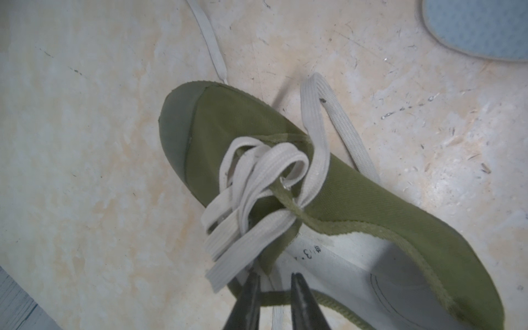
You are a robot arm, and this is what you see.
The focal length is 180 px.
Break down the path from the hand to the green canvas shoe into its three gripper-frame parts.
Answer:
The move is 1.3 centimetres to the right, 3.6 centimetres up and 0.4 centimetres forward.
